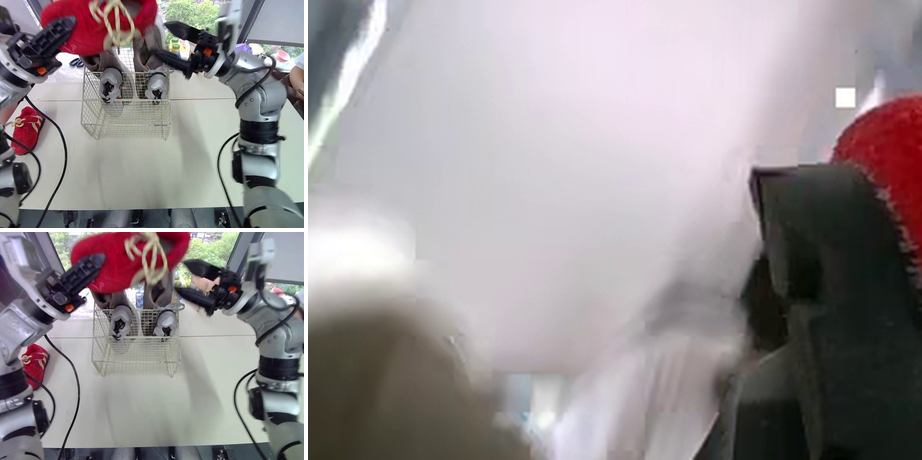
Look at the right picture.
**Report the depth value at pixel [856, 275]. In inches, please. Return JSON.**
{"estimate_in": 2.6}

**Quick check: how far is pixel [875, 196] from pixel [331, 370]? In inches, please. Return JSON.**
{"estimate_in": 7.9}

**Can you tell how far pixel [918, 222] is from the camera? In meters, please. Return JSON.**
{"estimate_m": 0.069}

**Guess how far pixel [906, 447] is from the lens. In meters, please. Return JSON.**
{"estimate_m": 0.058}

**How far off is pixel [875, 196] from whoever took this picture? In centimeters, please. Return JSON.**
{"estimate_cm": 7.3}

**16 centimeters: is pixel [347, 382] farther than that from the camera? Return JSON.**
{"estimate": true}

